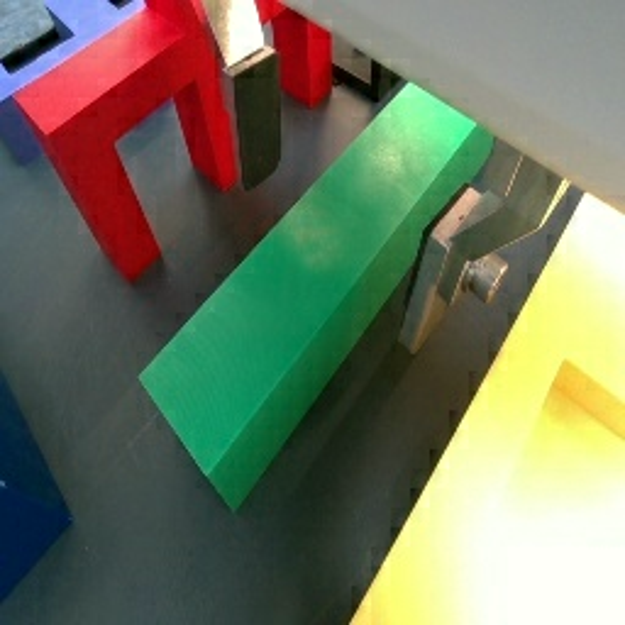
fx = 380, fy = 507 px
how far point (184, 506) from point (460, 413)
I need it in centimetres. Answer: 11.1
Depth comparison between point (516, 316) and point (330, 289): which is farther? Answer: point (516, 316)
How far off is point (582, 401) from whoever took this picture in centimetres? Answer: 10.3
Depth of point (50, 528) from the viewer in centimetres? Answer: 13.6
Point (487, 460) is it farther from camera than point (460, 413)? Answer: No
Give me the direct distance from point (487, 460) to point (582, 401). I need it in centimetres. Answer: 3.6
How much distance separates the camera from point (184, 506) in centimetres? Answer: 14.4
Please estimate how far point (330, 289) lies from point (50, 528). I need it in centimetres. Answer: 12.0
